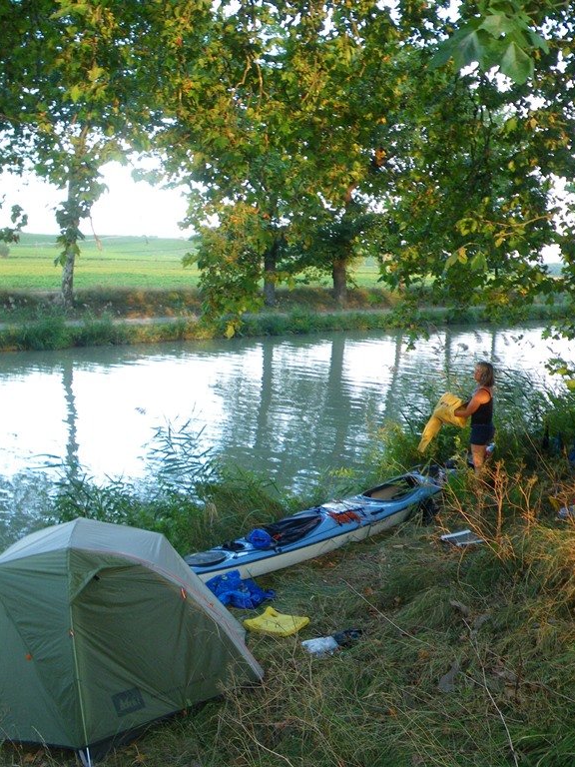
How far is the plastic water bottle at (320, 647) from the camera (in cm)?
547.3
